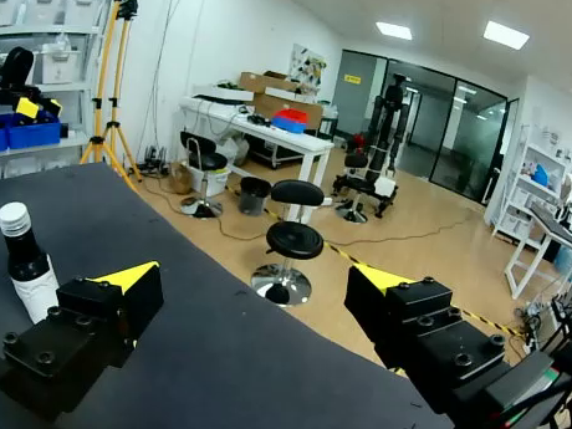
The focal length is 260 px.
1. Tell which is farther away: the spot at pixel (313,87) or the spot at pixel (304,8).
The spot at pixel (313,87).
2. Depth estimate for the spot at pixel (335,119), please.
3.7 m.
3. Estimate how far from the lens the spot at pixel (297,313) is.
1.4 m.
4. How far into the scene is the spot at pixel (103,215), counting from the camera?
0.5 m.
